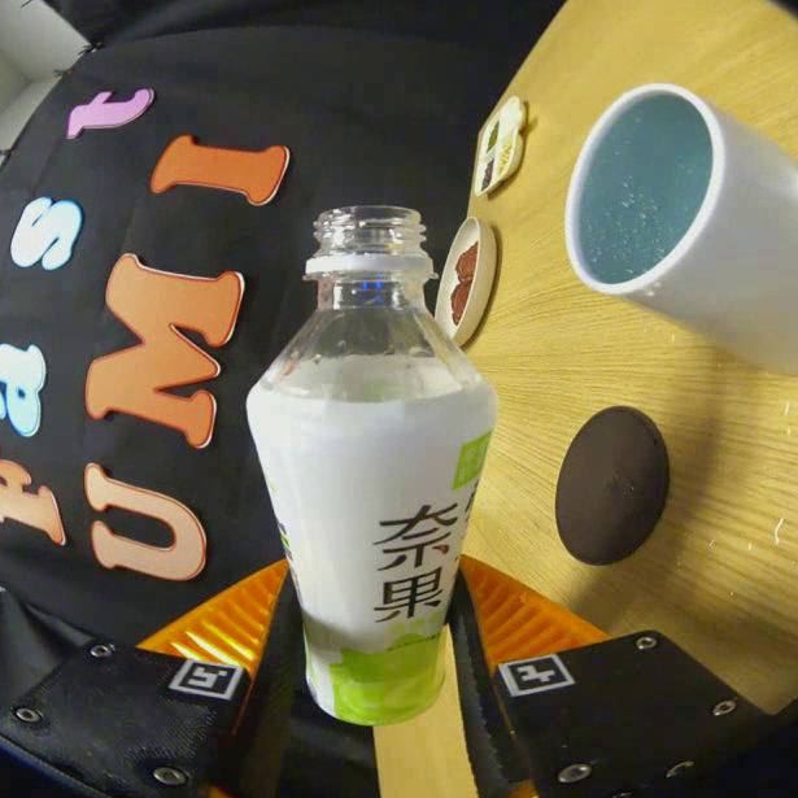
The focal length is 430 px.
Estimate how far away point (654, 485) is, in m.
0.186
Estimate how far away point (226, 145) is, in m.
0.712
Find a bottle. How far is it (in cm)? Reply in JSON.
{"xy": [374, 467], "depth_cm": 8.3}
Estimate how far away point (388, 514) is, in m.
0.088
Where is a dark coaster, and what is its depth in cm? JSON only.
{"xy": [611, 483], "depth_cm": 22.0}
